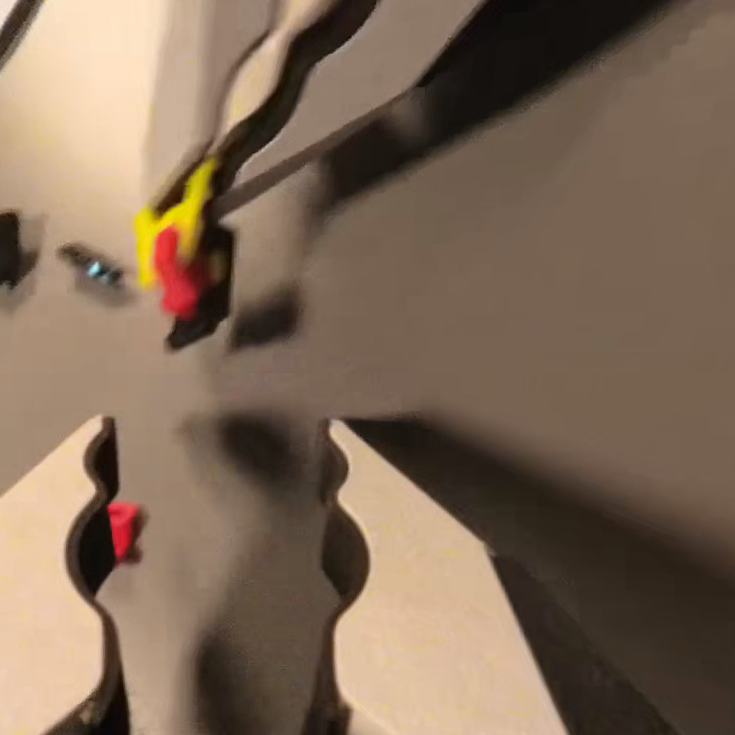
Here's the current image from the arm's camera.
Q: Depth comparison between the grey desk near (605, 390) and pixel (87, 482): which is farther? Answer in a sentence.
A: Out of the grey desk near (605, 390) and pixel (87, 482), the one further from the camera is the grey desk near (605, 390).
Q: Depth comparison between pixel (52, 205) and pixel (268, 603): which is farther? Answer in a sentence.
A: Out of pixel (52, 205) and pixel (268, 603), the one further from the camera is pixel (52, 205).
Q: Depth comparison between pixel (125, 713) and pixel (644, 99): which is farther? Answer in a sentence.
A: Out of pixel (125, 713) and pixel (644, 99), the one further from the camera is pixel (644, 99).
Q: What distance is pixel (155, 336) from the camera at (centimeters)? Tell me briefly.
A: The distance between the lens and pixel (155, 336) is 17.3 centimetres.
